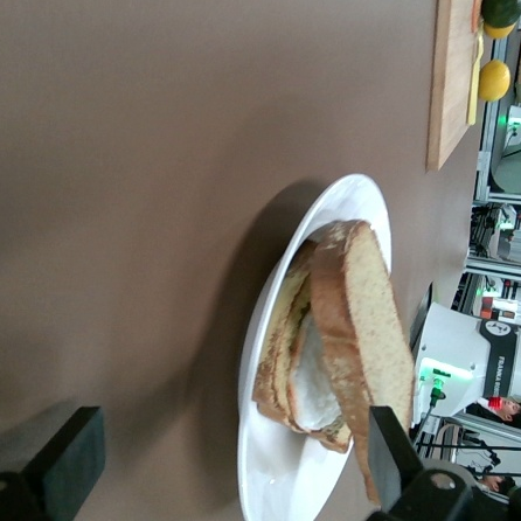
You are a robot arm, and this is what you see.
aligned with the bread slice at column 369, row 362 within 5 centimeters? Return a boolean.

false

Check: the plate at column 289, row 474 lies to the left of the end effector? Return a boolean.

false

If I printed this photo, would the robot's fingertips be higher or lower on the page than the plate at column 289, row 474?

higher

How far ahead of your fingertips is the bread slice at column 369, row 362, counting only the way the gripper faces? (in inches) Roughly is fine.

3 inches

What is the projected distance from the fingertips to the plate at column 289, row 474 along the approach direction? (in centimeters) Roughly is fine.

11 centimeters

